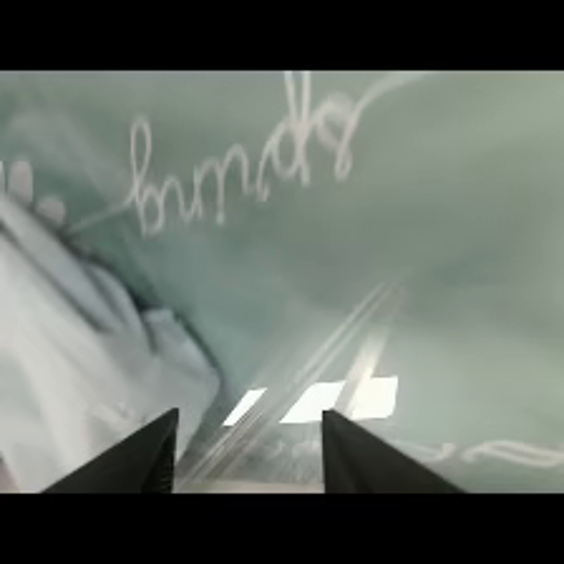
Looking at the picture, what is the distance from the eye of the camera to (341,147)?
0.17m

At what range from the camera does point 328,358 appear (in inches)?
8.25

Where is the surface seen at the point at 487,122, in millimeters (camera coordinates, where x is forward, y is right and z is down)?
(142, 60, -47)

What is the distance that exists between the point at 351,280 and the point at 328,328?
23 millimetres

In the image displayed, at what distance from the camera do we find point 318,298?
0.20 meters

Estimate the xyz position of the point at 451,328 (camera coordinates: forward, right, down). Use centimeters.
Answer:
(17.5, 6.3, 0.5)

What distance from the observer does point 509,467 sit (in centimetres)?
18.7

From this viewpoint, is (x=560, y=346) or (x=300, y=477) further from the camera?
(x=300, y=477)

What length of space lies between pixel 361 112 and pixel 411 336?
71 millimetres

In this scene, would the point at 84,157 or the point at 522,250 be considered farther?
the point at 84,157

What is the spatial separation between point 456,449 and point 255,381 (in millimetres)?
82

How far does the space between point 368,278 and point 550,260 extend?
0.170ft

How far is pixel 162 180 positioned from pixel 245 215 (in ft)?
0.12

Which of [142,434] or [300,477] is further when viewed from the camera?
[300,477]

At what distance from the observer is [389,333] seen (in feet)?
0.62

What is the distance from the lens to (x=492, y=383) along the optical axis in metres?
0.18

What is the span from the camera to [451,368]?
18.2cm

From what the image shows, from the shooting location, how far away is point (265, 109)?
0.17 m

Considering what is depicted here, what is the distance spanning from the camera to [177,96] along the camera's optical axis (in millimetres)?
191

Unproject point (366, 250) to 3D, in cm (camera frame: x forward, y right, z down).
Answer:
(17.9, 3.8, -1.9)

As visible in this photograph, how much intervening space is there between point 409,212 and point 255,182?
0.05 meters
